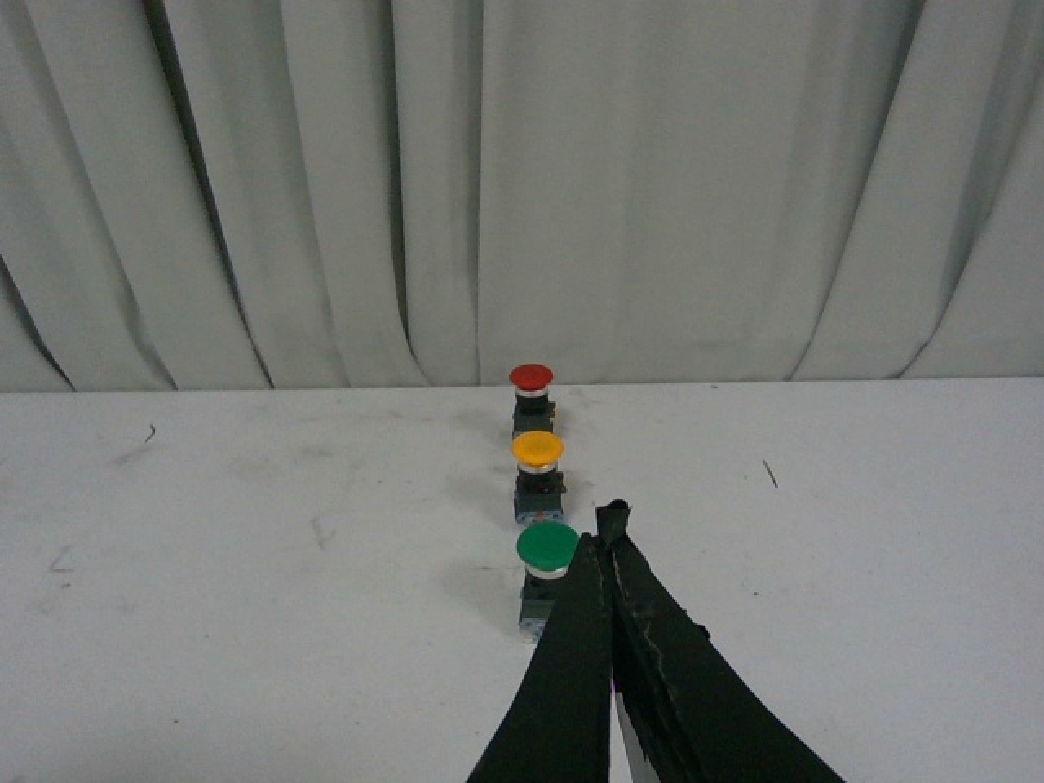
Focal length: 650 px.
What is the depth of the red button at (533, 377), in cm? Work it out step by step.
Actual size ≈ 3.7 cm
Edges: (509, 377), (552, 377)
Size in the image = 552 - 509 = 43 px
Depth = focal length * actual size / size in the image = 650 * 3.7 / 43 = 55.9 cm
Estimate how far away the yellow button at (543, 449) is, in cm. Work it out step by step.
Actual size ≈ 3.7 cm
Edges: (513, 449), (563, 449)
Size in the image = 563 - 513 = 50 px
Depth = focal length * actual size / size in the image = 650 * 3.7 / 50 = 48.1 cm
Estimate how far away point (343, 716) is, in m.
0.37
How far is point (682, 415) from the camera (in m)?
0.65
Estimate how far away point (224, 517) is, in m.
0.53
